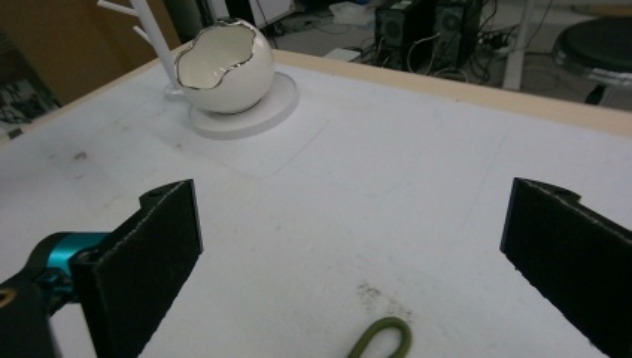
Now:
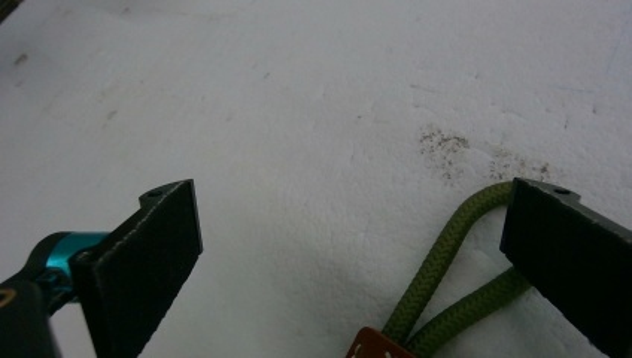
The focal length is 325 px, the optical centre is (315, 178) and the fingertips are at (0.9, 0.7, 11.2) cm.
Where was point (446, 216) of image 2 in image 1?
[363, 329]
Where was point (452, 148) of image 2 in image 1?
[372, 294]
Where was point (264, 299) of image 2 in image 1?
out of view
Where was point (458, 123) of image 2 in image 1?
[376, 281]
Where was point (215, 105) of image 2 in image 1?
[244, 238]
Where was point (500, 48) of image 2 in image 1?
[400, 245]
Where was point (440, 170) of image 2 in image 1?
[365, 305]
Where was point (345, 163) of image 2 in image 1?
[318, 292]
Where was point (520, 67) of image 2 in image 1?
[408, 258]
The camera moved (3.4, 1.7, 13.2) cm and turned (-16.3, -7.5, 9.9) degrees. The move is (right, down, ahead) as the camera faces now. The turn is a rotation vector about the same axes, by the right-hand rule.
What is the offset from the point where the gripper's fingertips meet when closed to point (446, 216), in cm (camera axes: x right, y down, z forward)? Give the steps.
Same point in image 1: (363, 329)
Lens distortion: small, but the shift is too small to rely on once the turn is undone
Depth: about 10.9 cm
Right of the camera = (x - centre x) * depth / focal length = (446 - 315) * 10.9 / 325 = 4.4 cm
Down from the camera = (y - centre y) * depth / focal length = (216 - 178) * 10.9 / 325 = 1.3 cm
Offset = (right, down, depth) - fingertips = (4.4, 1.3, 10.9) - (0.9, 0.7, 11.2) = (3.5, 0.6, -0.3) cm
Would the fingertips close on that exact spot? maybe
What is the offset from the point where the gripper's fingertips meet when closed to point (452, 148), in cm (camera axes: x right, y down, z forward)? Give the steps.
Same point in image 1: (372, 294)
Lens distortion: small
Without the rotation = (372, 294) rotated by (16.3, 7.5, -9.9) degrees = (424, 185)
Parallax in y = 185 - 148 = 37 px
Pixels from centre = 185 - 178 = 7 px
Depth = (focal length * move down - pixels from centre * move ahead) / parallax = (325 * 1.7 - 7 * 13.2) / 37 = (552.5 - 92.4) / 37 = 460.1 / 37 = 12.4 cm
Right of the camera = (x - centre x) * depth / focal length = (452 - 315) * 12.4 / 325 = 5.2 cm
Down from the camera = (y - centre y) * depth / focal length = (148 - 178) * 12.4 / 325 = -1.1 cm
Offset = (right, down, depth) - fingertips = (5.2, -1.1, 12.4) - (0.9, 0.7, 11.2) = (4.3, -1.8, 1.2) cm
Would the fingertips close on that exact spot? no
